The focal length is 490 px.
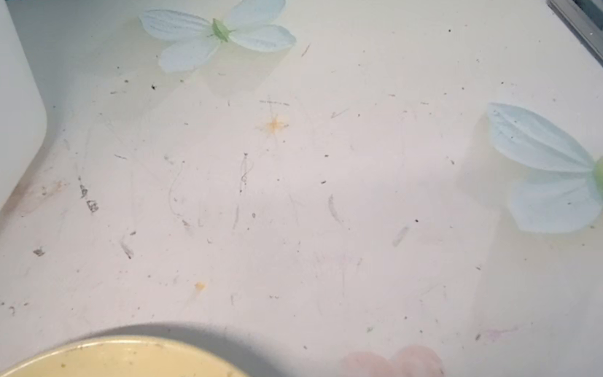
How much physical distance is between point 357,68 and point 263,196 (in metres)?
0.110

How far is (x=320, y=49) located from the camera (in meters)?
0.319

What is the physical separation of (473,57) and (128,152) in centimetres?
20.4

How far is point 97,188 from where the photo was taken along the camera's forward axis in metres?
0.241

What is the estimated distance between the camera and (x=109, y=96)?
29.3cm

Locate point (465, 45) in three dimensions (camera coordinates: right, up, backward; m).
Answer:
(0.097, 0.078, -0.314)

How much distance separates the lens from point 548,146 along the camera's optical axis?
0.826 ft

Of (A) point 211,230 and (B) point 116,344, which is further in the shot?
(A) point 211,230

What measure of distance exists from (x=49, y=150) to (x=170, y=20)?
13.7 centimetres

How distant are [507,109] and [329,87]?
0.311ft

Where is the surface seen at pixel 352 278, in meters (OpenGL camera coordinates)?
(0.021, -0.036, -0.203)

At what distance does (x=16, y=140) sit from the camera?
23.2cm

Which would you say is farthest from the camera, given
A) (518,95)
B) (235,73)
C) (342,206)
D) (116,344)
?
(235,73)

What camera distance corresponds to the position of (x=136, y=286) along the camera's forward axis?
0.663 feet

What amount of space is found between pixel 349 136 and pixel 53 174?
0.155 m

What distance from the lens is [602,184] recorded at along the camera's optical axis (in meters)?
0.234

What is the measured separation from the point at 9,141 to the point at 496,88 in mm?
252

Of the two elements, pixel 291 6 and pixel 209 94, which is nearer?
pixel 209 94

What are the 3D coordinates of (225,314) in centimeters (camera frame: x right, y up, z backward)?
(-3.1, -4.8, -19.3)

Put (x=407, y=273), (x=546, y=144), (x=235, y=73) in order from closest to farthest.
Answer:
(x=407, y=273) → (x=546, y=144) → (x=235, y=73)

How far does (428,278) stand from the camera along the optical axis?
0.664ft

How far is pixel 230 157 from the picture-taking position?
25.5 centimetres

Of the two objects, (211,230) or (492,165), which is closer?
(211,230)
